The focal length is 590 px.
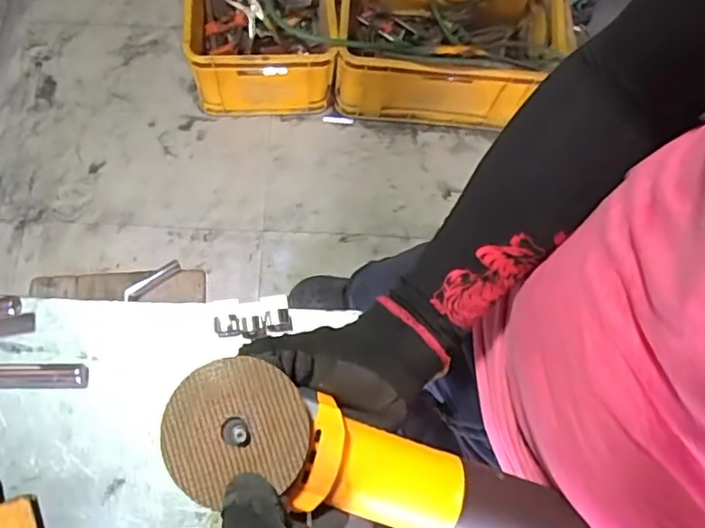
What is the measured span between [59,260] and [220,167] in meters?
0.487

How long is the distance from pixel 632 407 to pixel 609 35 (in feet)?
0.791

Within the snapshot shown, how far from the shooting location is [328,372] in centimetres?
39.4

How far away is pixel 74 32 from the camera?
165.9 cm

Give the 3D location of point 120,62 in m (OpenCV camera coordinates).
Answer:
(-0.661, -0.574, 1.611)

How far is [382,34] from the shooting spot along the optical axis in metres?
1.625

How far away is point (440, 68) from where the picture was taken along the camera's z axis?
1415 mm

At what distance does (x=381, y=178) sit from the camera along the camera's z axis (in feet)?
5.135

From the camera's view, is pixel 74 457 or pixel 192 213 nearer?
pixel 74 457

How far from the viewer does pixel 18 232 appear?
1.439 metres

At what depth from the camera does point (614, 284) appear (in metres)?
0.338

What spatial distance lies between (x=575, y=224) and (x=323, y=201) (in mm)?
1145

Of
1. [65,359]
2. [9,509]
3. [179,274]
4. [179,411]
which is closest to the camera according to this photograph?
[179,411]

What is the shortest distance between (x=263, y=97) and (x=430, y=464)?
1.297 m

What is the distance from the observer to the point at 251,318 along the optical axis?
531mm

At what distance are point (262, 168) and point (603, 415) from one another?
1.359 metres

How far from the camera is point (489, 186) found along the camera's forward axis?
43.5 cm

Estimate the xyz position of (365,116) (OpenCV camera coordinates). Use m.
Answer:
(0.034, -0.411, 1.635)

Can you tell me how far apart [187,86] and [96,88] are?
9.88 inches

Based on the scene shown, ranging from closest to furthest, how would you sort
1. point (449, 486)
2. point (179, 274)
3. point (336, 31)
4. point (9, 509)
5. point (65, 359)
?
point (449, 486), point (9, 509), point (65, 359), point (179, 274), point (336, 31)

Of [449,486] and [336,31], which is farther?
[336,31]

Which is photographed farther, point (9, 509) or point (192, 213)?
point (192, 213)

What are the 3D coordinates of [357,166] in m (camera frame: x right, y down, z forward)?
(0.011, -0.266, 1.597)
